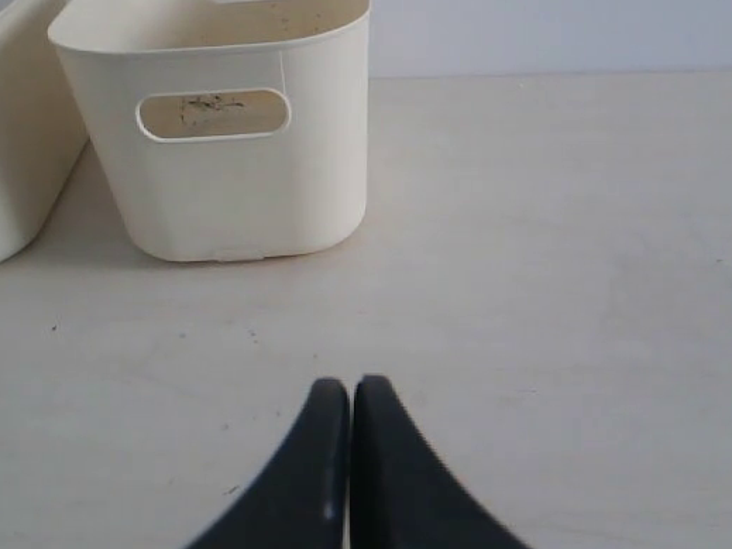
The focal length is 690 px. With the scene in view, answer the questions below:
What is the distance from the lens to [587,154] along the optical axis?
520mm

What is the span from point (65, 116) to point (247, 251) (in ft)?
0.624

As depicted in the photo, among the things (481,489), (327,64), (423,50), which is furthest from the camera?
(423,50)

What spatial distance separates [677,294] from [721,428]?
0.093 m

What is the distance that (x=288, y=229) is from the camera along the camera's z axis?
418mm

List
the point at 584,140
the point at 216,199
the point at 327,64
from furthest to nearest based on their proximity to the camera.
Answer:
the point at 584,140 → the point at 216,199 → the point at 327,64

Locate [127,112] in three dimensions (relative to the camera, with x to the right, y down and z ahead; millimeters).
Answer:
(-123, -84, 356)

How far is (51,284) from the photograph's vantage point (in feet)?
1.406

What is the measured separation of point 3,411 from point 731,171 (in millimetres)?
478

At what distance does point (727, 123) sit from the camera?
1.791ft

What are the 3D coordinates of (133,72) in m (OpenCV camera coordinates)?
(-0.114, -0.099, 0.337)

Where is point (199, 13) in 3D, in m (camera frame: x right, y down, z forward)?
(-0.135, -0.212, 0.556)

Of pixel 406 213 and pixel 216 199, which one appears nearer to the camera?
pixel 216 199

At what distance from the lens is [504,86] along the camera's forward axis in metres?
0.622

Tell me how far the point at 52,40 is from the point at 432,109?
1.085 feet

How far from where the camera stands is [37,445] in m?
0.333

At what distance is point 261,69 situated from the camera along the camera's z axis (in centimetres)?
33.8

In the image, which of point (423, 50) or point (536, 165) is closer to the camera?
point (536, 165)

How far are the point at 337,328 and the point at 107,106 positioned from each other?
6.64 inches

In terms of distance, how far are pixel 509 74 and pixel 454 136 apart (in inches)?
5.08

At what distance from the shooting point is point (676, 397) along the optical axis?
33.7cm

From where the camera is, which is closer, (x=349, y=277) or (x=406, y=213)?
(x=349, y=277)

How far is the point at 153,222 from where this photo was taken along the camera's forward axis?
16.12 inches
